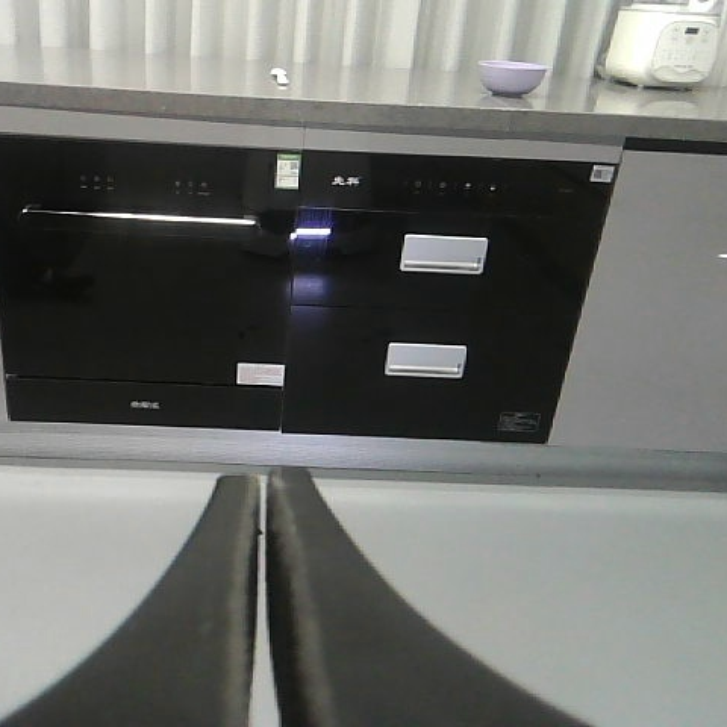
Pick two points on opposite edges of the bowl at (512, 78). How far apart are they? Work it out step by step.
Physical size: about 11.5 cm
Edges: (480, 78), (542, 78)
Apparent size = 542 - 480 = 62 px
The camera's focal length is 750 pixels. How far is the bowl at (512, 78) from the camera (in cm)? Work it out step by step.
Depth = focal length * physical size / apparent size = 750 * 11.5 / 62 = 139.1 cm
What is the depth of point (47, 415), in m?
1.63
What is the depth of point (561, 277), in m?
1.50
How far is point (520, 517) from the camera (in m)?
1.60
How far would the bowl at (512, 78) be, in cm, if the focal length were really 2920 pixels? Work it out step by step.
Depth = focal length * physical size / apparent size = 2920 * 11.5 / 62 = 541.6 cm
